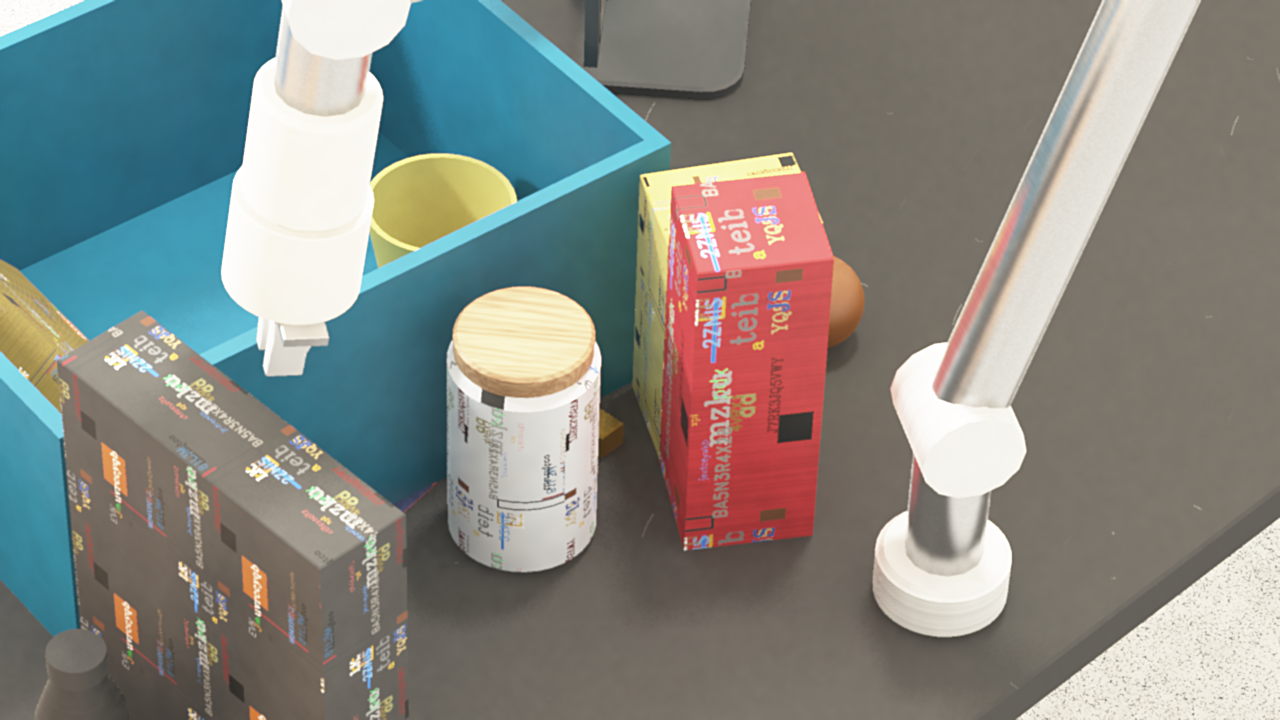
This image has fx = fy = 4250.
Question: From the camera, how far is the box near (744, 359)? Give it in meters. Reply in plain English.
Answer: The box near (744, 359) sits about 2.28 meters away.

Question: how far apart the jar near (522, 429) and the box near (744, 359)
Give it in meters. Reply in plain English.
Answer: Close to 0.12 meters.

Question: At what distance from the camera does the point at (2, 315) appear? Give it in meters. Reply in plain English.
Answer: 2.36 meters from the camera.

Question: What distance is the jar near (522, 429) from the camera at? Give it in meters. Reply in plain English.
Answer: It's about 2.27 meters away.

